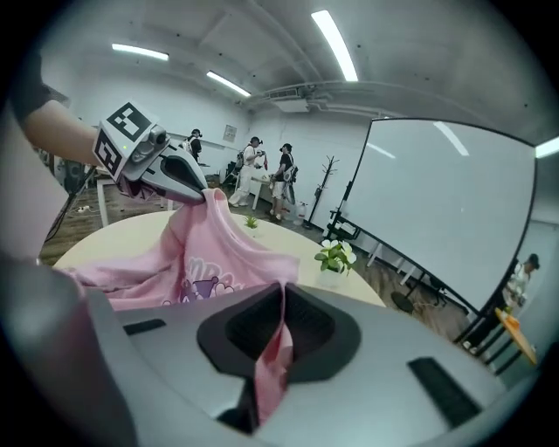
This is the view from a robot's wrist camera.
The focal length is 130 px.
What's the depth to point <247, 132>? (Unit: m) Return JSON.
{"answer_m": 4.31}

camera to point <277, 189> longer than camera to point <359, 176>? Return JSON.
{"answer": true}

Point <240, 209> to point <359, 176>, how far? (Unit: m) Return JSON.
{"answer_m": 2.63}

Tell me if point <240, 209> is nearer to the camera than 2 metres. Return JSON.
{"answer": false}

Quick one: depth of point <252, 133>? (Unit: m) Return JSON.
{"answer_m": 4.12}

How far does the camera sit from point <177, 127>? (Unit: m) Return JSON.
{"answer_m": 2.68}

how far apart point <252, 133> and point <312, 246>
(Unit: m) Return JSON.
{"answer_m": 5.05}

